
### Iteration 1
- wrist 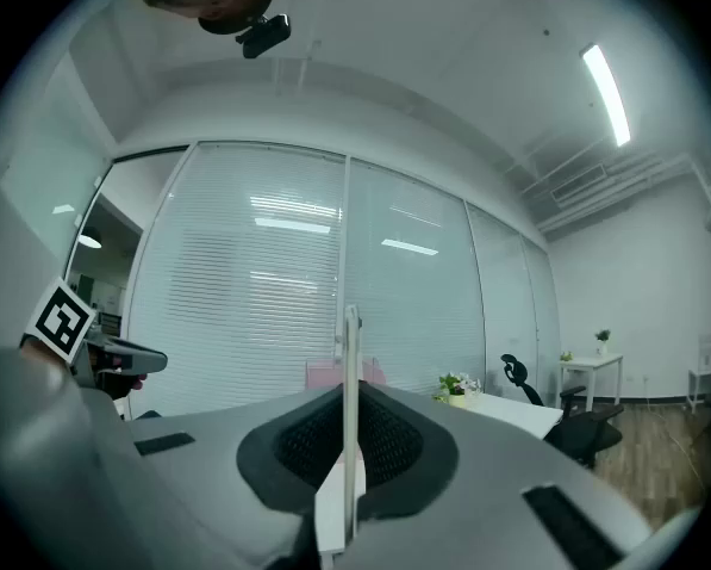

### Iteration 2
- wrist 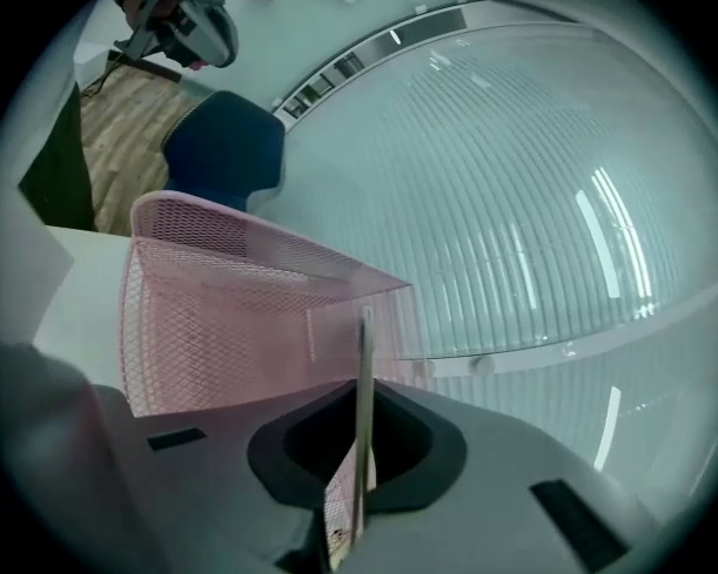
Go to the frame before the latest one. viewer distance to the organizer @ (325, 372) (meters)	0.760
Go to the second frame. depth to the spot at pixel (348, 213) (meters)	0.445
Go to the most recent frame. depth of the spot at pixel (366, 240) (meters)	0.406
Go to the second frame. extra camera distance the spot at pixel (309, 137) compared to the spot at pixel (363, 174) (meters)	0.178
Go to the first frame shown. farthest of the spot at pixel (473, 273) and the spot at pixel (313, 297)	spot at pixel (473, 273)
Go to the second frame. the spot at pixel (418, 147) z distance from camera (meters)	0.348
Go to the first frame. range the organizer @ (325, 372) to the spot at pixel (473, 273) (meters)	1.255
